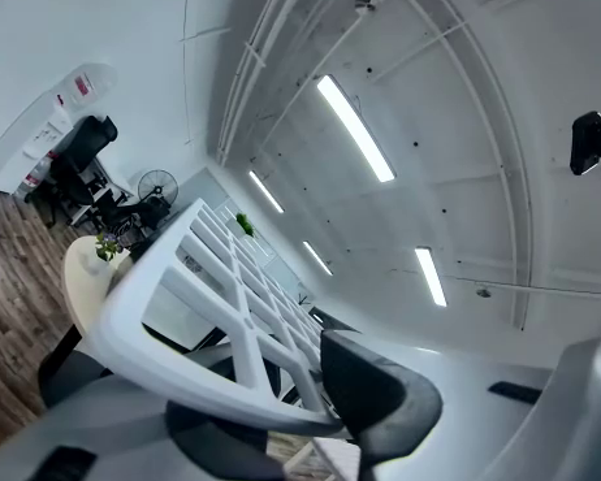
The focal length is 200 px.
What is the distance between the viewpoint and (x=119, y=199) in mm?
2264

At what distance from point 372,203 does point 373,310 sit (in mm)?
2568

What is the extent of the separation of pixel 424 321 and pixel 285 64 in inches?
205.39

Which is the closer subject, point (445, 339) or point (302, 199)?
point (445, 339)

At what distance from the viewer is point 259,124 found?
378.7 cm

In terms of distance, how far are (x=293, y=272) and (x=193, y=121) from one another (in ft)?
15.32

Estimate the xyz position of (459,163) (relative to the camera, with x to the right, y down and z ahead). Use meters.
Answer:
(1.921, -0.930, 1.902)

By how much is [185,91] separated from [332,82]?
79.17 inches

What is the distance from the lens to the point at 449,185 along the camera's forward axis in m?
2.20

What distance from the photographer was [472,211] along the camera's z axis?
215.3 centimetres

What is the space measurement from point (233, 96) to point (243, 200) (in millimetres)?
2986

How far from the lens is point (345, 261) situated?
5.65m

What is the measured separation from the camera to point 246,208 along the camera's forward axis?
5224 millimetres

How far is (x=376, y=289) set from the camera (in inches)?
187.27

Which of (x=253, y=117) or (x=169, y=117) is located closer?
(x=169, y=117)

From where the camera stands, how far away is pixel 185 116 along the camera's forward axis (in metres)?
2.53

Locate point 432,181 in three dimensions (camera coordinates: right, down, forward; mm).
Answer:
(1815, -812, 2353)

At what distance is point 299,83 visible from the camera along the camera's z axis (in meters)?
2.52

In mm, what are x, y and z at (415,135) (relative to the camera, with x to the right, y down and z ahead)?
(1443, -1310, 2088)

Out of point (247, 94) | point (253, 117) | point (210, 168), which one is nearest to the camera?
point (247, 94)

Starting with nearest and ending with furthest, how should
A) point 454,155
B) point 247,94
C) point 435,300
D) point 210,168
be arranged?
point 454,155 < point 247,94 < point 435,300 < point 210,168

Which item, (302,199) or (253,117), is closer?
(253,117)

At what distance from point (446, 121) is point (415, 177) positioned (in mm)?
914
